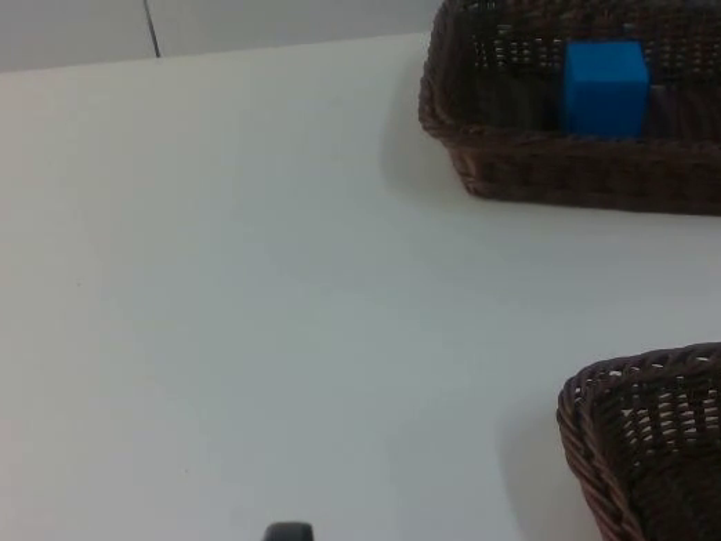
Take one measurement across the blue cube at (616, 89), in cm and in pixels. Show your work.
Actual size ≈ 5.6 cm
Edge pixels: (562, 86), (647, 92)
Size in the image = √((647 − 562)² + (92 − 86)²) = 85 px
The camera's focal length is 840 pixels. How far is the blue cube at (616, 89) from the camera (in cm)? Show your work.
Depth = focal length × actual size ÷ size in the image = 840 × 5.6 ÷ 85 = 55.3 cm
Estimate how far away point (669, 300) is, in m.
0.533
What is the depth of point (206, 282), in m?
0.564
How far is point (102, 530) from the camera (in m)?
0.447
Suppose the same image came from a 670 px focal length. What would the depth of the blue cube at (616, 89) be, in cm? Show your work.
Depth = focal length × actual size ÷ size in the image = 670 × 5.6 ÷ 85 = 44.1 cm
